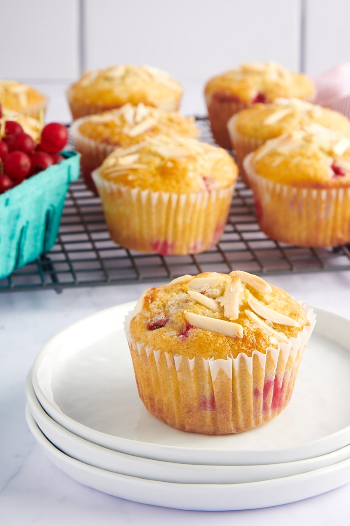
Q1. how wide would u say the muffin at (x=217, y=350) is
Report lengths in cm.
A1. 6.7

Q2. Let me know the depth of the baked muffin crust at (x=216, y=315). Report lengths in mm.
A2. 384

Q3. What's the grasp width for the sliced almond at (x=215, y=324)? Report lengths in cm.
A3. 0.5

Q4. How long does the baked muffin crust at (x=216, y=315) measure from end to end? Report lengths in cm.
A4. 6.6

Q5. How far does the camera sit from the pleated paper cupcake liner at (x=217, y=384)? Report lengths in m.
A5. 0.378

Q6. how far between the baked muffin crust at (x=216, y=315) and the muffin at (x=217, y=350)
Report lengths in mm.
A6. 16

